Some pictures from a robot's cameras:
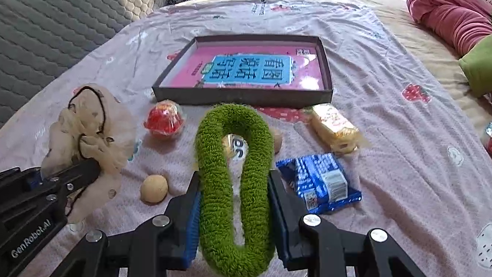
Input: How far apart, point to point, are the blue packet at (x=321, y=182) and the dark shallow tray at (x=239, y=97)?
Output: ~194 millimeters
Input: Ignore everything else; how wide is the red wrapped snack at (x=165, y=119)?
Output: ~50 millimeters
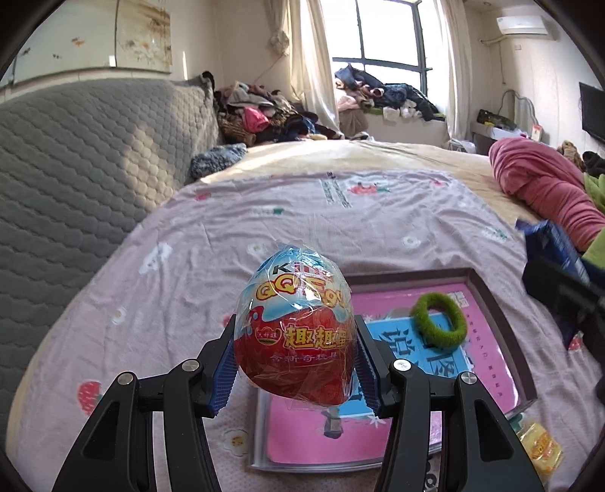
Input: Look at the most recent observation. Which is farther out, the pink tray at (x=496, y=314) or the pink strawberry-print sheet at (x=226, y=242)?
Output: the pink strawberry-print sheet
